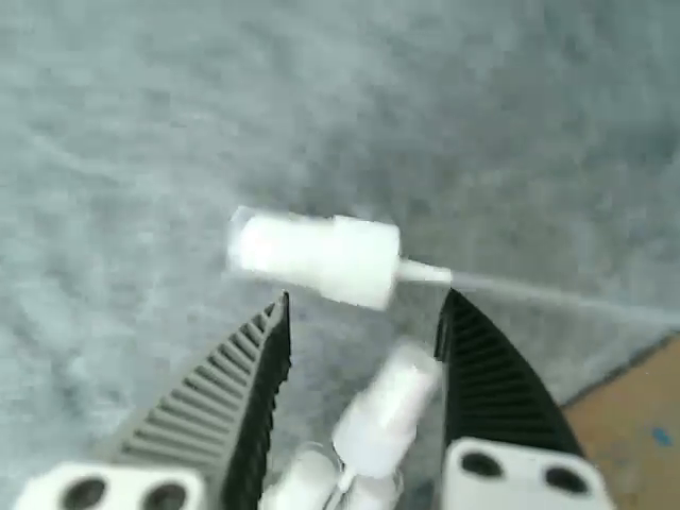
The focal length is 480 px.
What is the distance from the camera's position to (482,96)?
4.50 inches

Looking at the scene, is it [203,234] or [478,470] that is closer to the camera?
[478,470]

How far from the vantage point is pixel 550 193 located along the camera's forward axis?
0.125m

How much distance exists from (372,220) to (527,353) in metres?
0.067

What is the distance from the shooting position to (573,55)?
0.111 meters

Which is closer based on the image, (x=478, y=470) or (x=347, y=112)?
(x=478, y=470)

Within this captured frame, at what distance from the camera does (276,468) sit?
170 millimetres

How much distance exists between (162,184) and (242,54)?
0.128ft

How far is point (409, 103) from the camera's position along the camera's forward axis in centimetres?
11.5

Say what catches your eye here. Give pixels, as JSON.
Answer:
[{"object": "box", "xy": [638, 414]}]

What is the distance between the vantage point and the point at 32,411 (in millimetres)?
159

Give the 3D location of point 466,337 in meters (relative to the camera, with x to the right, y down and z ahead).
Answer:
(0.029, 0.018, 0.110)

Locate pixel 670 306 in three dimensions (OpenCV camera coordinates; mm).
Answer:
(97, 14, 140)

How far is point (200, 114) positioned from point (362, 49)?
42 mm

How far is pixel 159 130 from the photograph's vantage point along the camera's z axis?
118 mm

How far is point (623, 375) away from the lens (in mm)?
151
